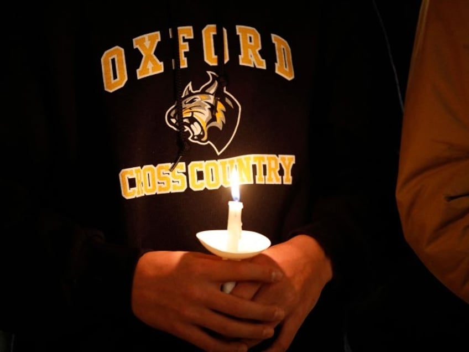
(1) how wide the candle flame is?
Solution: 0.3 in
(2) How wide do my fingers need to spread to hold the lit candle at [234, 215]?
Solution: 0.5 in
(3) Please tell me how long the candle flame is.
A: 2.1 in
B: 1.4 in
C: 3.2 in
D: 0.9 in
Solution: B: 1.4 in
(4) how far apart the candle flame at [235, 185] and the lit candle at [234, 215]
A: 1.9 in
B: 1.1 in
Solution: A: 1.9 in
